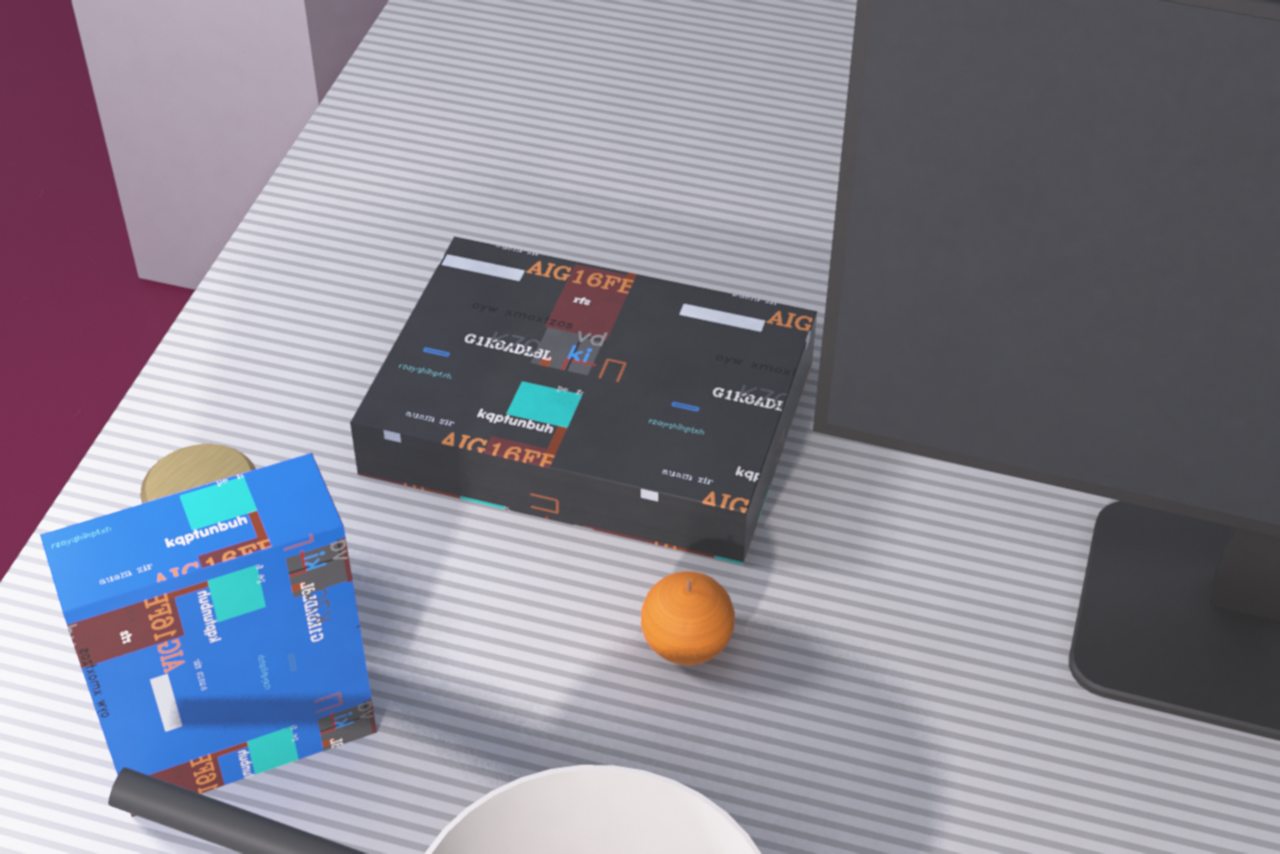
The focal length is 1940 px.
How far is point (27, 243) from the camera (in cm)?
266.7
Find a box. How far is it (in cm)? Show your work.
Position in the image: (589, 398)
Edges: (392, 347), (785, 439)
Span in the image = √((785 - 392)² + (439 - 347)²) = 404 px
Physical span ≈ 28.8 cm
Distance from the camera = focal length × physical span / span in the image = 1940 × 28.8 / 404 = 138.3 cm
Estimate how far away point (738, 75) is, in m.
1.705
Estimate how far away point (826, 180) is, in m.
1.606
